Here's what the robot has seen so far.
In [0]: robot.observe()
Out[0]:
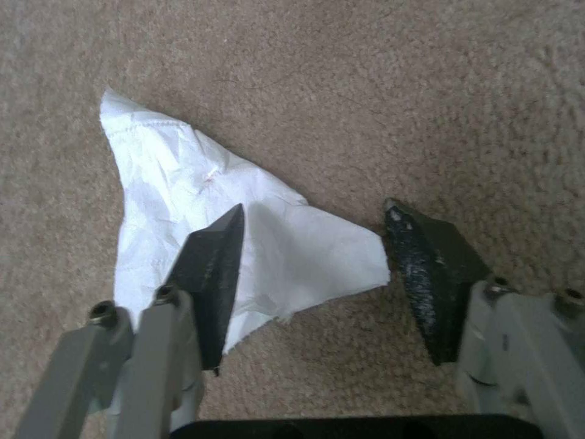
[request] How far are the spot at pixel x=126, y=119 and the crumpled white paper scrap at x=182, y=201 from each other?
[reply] Roughly 0.062 meters
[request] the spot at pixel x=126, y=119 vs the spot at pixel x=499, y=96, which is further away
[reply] The spot at pixel x=126, y=119
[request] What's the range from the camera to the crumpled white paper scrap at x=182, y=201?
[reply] Roughly 0.164 meters
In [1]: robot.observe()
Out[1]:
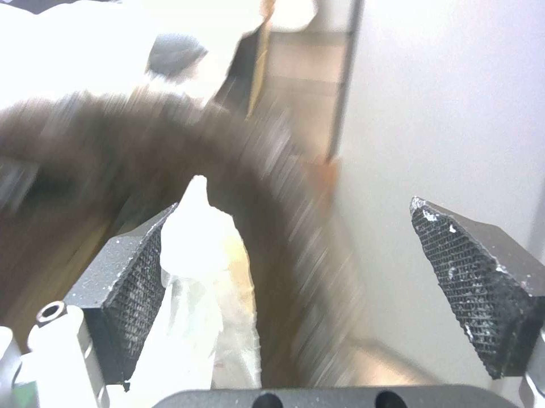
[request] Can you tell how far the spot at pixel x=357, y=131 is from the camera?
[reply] Roughly 0.846 meters
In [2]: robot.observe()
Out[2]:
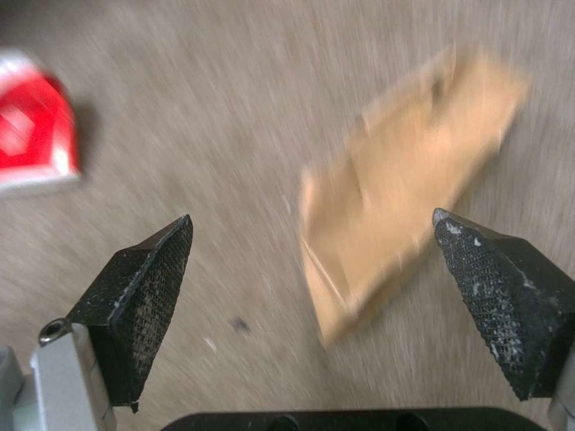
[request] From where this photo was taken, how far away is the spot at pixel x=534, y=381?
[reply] Roughly 0.077 meters
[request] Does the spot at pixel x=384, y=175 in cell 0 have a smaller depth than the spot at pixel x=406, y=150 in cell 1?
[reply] Yes
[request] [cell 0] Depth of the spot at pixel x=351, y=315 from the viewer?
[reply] Roughly 0.163 meters
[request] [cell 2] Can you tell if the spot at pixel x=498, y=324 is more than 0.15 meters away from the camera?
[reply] No
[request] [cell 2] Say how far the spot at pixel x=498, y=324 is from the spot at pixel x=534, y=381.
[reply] Roughly 0.015 meters
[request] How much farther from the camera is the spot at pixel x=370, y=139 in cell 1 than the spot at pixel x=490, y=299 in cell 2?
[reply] 0.728 meters
